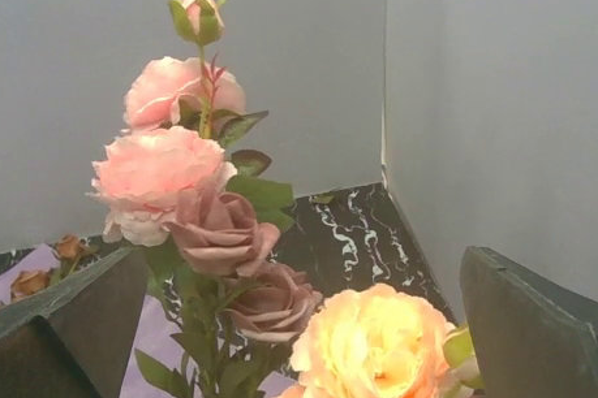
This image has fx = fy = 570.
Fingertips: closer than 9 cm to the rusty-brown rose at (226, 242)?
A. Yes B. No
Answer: B
